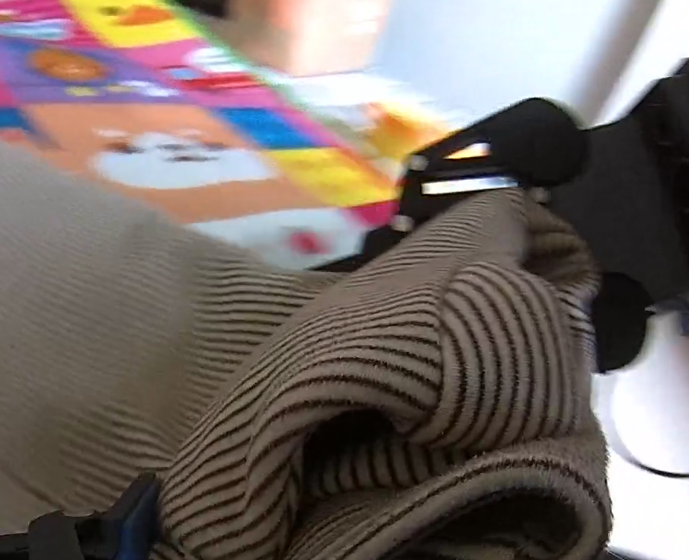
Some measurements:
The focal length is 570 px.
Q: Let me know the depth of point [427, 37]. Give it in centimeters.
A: 135.8 cm
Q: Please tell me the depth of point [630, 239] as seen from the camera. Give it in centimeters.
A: 21.9 cm
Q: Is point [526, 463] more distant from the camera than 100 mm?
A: No
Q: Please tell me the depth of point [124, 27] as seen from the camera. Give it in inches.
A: 26.3 in
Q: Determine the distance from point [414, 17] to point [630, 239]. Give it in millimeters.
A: 1314 mm
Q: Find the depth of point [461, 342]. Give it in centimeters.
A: 8.3 cm
